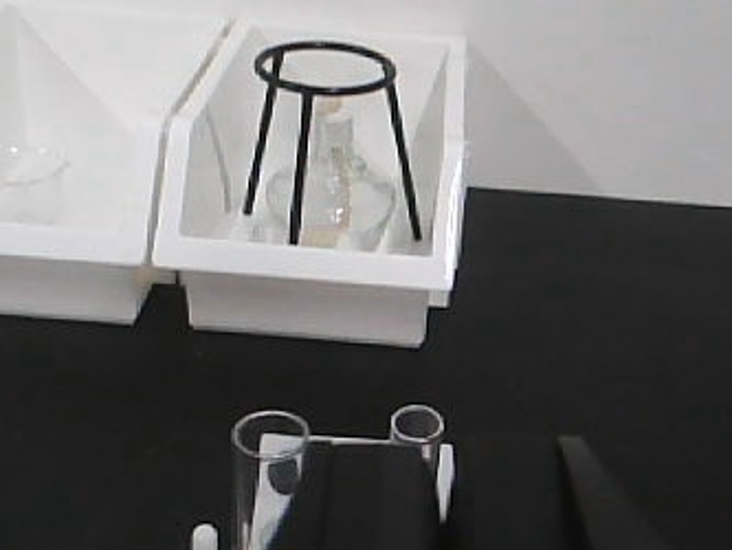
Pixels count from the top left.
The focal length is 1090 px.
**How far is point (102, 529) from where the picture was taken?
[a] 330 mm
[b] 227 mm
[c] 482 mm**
c

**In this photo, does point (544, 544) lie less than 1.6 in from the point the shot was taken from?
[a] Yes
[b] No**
b

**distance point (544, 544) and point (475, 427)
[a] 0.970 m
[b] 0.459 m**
b

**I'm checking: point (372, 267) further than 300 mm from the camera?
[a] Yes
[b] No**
a

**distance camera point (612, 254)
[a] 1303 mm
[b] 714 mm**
b

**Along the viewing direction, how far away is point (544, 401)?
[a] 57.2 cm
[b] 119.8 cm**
a

